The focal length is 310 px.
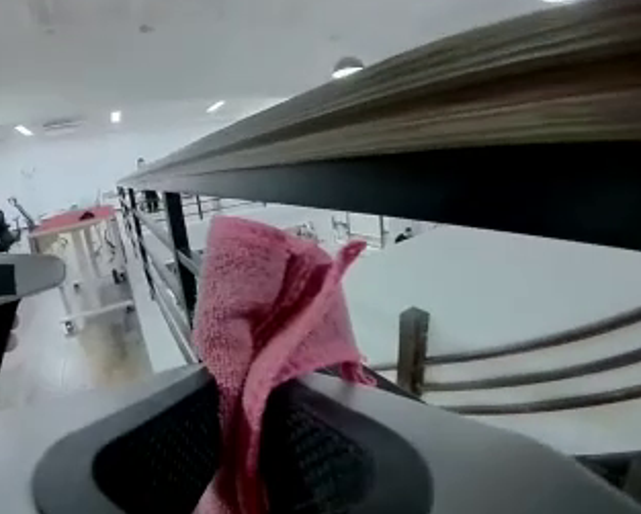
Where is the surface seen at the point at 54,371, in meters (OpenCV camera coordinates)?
(-1.417, 0.697, 1.284)

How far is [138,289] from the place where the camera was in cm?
200.0

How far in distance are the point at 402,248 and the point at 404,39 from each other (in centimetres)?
474.9

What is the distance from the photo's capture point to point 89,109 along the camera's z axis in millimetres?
3212

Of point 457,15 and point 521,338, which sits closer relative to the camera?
point 521,338

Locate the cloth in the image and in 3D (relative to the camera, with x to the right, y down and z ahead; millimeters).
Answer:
(263, 324), at (-19, 23, 104)

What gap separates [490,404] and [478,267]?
30.14 inches

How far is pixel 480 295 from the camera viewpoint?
1.588 m

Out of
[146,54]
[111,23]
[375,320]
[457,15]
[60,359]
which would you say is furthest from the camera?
[457,15]

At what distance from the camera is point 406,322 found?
6.256 feet

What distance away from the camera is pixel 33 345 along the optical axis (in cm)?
150.4

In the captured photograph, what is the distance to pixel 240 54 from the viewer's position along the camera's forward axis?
3996mm

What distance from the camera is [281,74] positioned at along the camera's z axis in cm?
457.2

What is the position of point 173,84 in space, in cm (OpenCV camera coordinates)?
(-207.6, -251.8, 372.4)

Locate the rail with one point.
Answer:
(576, 119)

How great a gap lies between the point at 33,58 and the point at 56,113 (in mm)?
835

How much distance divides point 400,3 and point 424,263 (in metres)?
4.100

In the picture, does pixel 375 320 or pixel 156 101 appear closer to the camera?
pixel 375 320

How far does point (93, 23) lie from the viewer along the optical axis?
2.593 meters
